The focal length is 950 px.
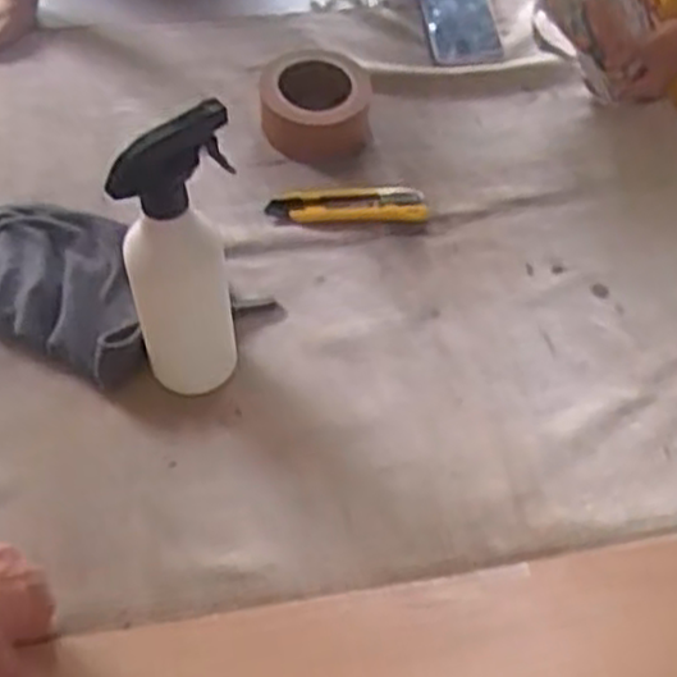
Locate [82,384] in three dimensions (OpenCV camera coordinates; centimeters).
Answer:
(-20.0, 3.5, 74.7)

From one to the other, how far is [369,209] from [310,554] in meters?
0.338

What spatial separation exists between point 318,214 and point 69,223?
0.734 feet

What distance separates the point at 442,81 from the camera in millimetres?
988

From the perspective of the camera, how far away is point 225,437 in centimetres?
73.2

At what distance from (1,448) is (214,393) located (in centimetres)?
16.3

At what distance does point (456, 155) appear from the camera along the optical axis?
3.058 ft

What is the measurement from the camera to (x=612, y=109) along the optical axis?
95.2 centimetres

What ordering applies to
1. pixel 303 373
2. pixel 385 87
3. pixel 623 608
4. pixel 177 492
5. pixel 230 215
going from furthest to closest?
pixel 385 87
pixel 230 215
pixel 303 373
pixel 177 492
pixel 623 608

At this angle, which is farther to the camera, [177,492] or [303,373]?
[303,373]

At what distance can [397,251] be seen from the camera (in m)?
0.849

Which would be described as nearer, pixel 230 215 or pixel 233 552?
pixel 233 552

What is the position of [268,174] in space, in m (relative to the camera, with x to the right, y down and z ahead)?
(-0.067, -0.158, 0.911)

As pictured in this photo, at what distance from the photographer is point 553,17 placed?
926 millimetres

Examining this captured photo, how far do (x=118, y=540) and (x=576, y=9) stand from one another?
0.640 metres

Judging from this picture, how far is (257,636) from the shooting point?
628 mm

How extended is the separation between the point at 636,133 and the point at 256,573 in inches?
22.71

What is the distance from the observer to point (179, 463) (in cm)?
71.5

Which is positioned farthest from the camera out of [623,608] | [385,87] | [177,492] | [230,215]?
[385,87]

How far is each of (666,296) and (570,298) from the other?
0.084 m

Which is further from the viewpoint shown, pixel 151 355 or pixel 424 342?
pixel 424 342

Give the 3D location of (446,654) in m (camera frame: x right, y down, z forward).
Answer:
(0.070, 0.203, 0.617)

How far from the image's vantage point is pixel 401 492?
705 millimetres
